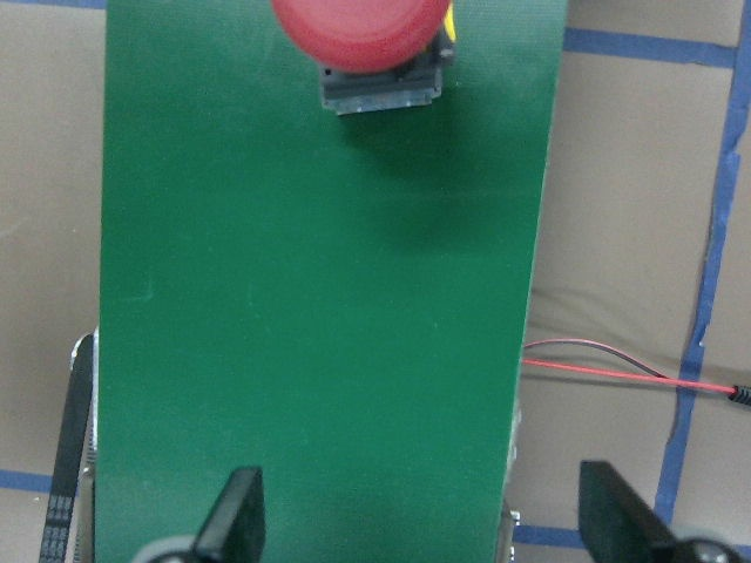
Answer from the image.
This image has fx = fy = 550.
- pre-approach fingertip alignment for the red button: left: 1.7 centimetres, up: 11.6 centimetres
